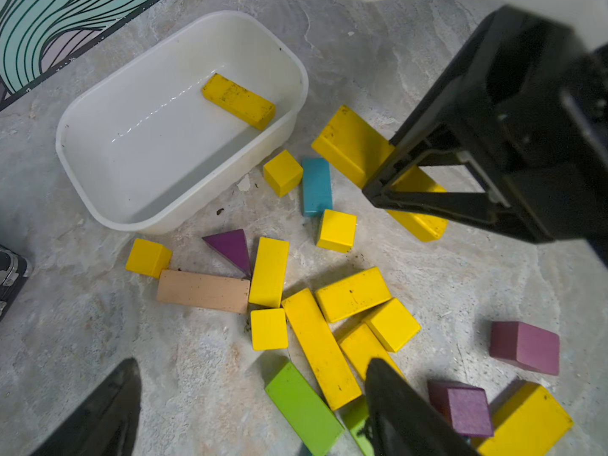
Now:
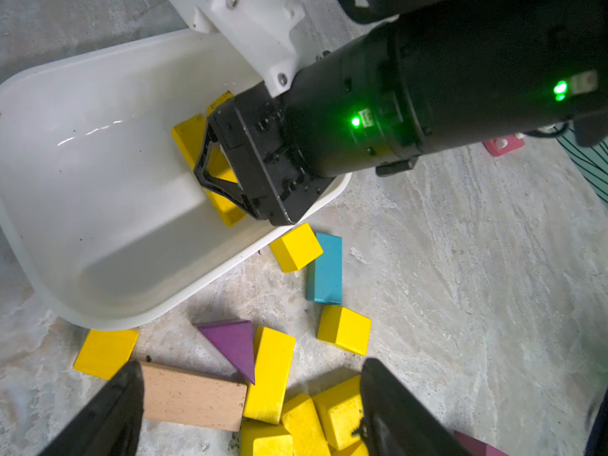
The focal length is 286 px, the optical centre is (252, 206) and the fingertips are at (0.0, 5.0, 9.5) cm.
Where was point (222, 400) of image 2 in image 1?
[230, 290]
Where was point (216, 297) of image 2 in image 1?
[224, 224]
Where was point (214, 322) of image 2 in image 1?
[218, 235]
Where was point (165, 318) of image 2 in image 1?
[187, 242]
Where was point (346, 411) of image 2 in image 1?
[337, 291]
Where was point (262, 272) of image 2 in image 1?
[261, 200]
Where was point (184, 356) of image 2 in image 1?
[204, 267]
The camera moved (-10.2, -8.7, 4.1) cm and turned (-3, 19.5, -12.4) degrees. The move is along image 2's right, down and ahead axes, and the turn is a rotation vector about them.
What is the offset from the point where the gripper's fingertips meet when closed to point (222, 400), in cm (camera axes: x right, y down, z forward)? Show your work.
Match in image 1: (230, 290)
Lens distortion: small
Corrected for the turn = (230, 290) rotated by (3, -19.5, 12.4) degrees = (109, 263)
Disparity in y = 263 - 400 = -137 px
Pixels from centre = 263 - 206 = 57 px
Depth = (focal length × move down - pixels from centre × move ahead) / disparity = (286 × (-8.7) - 57 × 4.1) / (-137) = (-2488.2 - 233.7) / (-137) = -2721.9 / (-137) = 19.9 cm
Right of the camera ≈ -2.1 cm
Down from the camera ≈ 12.6 cm
From the fingertips = (right, down, depth) - fingertips = (-2.1, 12.6, 19.9) - (0.0, 5.0, 9.5) = (-2.1, 7.6, 10.4) cm
Between the fingers? no
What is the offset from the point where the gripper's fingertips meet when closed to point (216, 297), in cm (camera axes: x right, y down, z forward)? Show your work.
Match in image 1: (224, 224)
Lens distortion: small
Corrected for the turn = (224, 224) rotated by (3, -19.5, 12.4) degrees = (117, 192)
Disparity in y = 192 - 297 = -105 px
Pixels from centre = 192 - 206 = -14 px
Depth = (focal length × move down - pixels from centre × move ahead) / disparity = (286 × (-8.7) - (-14) × 4.1) / (-105) = (-2488.2 - (-57.4)) / (-105) = -2430.8 / (-105) = 23.2 cm
Right of the camera ≈ -2.9 cm
Down from the camera ≈ 6.8 cm
From the fingertips = (right, down, depth) - fingertips = (-2.9, 6.8, 23.2) - (0.0, 5.0, 9.5) = (-2.9, 1.8, 13.7) cm
Between the fingers? no
